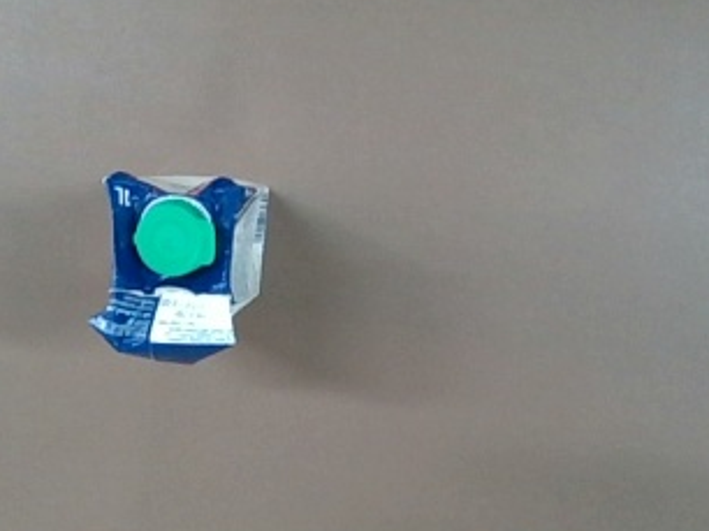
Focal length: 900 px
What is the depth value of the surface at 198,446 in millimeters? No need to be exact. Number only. 579
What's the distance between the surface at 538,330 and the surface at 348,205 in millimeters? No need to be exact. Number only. 146
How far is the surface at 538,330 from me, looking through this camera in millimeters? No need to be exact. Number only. 584
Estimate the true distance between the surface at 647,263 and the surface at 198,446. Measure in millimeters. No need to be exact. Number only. 312
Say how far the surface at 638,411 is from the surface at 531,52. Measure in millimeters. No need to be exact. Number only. 240
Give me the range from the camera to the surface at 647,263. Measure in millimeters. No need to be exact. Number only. 583
